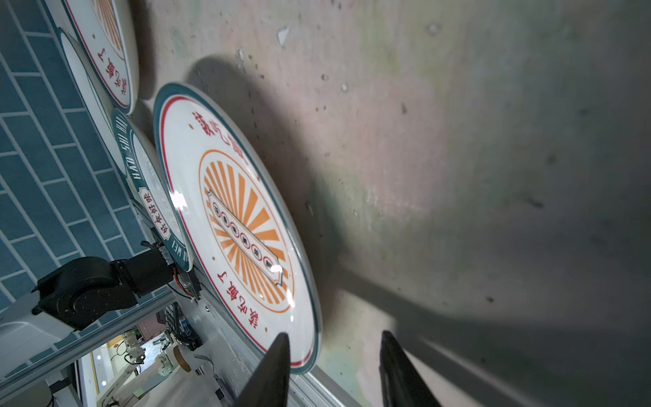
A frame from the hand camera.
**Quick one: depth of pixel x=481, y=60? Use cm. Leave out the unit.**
4.9

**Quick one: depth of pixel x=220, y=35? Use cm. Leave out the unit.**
10.2

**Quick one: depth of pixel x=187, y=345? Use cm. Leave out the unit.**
61.5

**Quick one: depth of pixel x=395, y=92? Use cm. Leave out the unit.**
6.2

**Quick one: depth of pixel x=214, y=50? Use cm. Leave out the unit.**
11.0

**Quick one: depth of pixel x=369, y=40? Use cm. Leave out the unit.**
6.2

